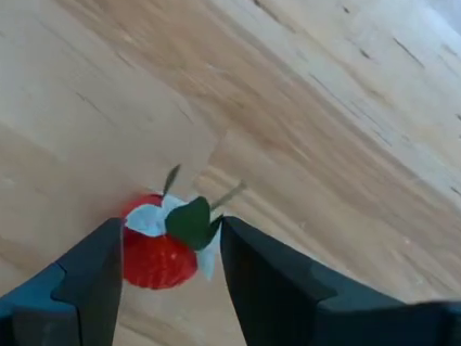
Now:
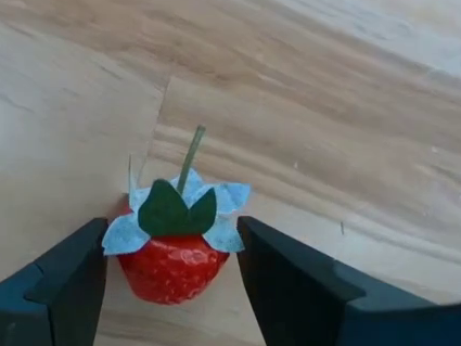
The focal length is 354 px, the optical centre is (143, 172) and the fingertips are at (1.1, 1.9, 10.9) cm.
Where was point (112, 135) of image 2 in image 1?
[170, 161]
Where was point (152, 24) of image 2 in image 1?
[226, 84]
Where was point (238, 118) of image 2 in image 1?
[270, 177]
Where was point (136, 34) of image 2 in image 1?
[211, 88]
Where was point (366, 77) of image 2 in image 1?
[371, 171]
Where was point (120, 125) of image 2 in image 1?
[179, 155]
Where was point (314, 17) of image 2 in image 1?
[346, 115]
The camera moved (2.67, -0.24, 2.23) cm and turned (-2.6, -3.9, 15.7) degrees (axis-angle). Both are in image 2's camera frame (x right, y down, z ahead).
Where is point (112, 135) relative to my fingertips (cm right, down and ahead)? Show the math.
In image 1: (170, 161)
Lens distortion: small
Corrected for the turn = (170, 161) rotated by (2.6, 3.9, -15.7) degrees = (188, 135)
Disparity in x = 188 − 112 = 76 px
Pixels from centre = 188 − 143 = 45 px
Depth = (focal length × move right − pixels from centre × move ahead) / disparity = (354 × 2.67 − 45 × 2.23) / 76 = (945.18 − 100.35) / 76 = 844.83 / 76 = 11.1 cm
Right of the camera = (x − centre x) × depth / focal length = (112 − 143) × 11.1 / 354 = -1.0 cm
Down from the camera = (y − centre y) × depth / focal length = (135 − 172) × 11.1 / 354 = -1.2 cm
Offset = (right, down, depth) − fingertips = (-1.0, -1.2, 11.1) − (1.1, 1.9, 10.9) = (-2.1, -3.1, 0.2) cm
Between the fingers? no
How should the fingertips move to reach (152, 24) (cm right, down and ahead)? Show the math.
In image 1: (226, 84)
Lens distortion: small
Corrected for the turn = (226, 84) rotated by (2.6, 3.9, -15.7) degrees = (223, 42)
Disparity in x = 223 − 152 = 71 px
Pixels from centre = 223 − 143 = 80 px
Depth = (focal length × move right − pixels from centre × move ahead) / disparity = (354 × 2.67 − 80 × 2.23) / 71 = (945.18 − 178.4) / 71 = 766.78 / 71 = 10.8 cm
Right of the camera = (x − centre x) × depth / focal length = (152 − 143) × 10.8 / 354 = 0.3 cm
Down from the camera = (y − centre y) × depth / focal length = (24 − 172) × 10.8 / 354 = -4.5 cm
Offset = (right, down, depth) − fingertips = (0.3, -4.5, 10.8) − (1.1, 1.9, 10.9) = (-0.8, -6.4, -0.1) cm
Between the fingers? no
